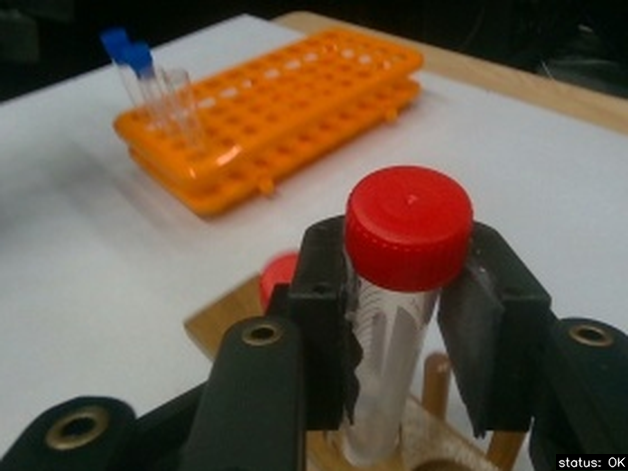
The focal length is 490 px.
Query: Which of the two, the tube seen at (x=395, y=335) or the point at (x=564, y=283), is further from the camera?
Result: It would be the point at (x=564, y=283).
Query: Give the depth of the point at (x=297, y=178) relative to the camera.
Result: 38.5 cm from the camera.
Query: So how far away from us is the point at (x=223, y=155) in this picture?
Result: It's roughly 33.7 cm from the lens.
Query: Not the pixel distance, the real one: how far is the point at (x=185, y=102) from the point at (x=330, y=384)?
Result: Approximately 27.9 cm.
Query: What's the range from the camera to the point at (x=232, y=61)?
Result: Depth: 57.4 cm.
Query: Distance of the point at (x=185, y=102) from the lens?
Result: It's roughly 32.0 cm from the lens.
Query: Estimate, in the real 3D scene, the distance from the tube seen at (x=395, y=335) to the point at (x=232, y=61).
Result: They're about 55.0 cm apart.
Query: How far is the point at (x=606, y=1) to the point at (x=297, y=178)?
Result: Close to 185.8 cm.
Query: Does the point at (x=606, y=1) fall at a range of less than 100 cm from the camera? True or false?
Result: False
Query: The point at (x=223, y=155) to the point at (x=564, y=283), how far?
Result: Somewhere around 23.1 cm.
